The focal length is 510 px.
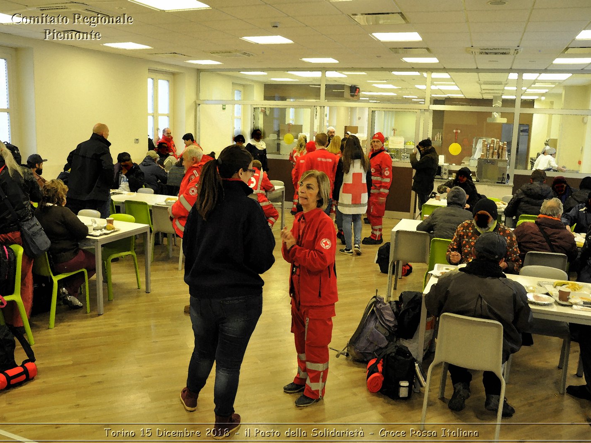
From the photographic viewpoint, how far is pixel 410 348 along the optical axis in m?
3.90

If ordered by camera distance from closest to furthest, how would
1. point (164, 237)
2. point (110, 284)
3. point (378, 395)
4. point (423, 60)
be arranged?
1. point (378, 395)
2. point (110, 284)
3. point (164, 237)
4. point (423, 60)

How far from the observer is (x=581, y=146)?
34.2 feet

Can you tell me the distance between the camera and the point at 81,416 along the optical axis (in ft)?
10.3

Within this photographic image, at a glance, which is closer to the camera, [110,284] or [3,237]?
[3,237]

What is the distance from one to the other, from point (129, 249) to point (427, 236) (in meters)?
3.06

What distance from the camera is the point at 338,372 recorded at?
12.6 feet

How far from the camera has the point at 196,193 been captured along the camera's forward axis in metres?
4.08

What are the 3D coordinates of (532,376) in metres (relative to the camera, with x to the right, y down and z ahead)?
(1.81, 1.18, 3.93)

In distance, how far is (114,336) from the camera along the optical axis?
4.35 m

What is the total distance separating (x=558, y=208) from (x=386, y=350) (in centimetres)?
235

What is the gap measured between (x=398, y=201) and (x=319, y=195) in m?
7.91

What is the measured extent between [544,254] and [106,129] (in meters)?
4.96

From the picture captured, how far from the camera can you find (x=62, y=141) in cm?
921

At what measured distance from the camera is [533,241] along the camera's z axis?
184 inches

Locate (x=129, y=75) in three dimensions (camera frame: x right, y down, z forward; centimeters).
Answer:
(-345, -303, 1064)

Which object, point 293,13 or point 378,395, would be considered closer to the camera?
point 378,395

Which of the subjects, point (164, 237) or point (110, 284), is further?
point (164, 237)

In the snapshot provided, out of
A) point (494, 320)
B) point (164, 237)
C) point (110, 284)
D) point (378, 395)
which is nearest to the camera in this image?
point (494, 320)

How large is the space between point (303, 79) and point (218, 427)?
10363 mm

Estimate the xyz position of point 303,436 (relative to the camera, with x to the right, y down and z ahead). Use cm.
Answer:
(4, 127, 302)

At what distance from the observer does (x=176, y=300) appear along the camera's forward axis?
5.28 metres

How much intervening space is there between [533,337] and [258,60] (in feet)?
25.7
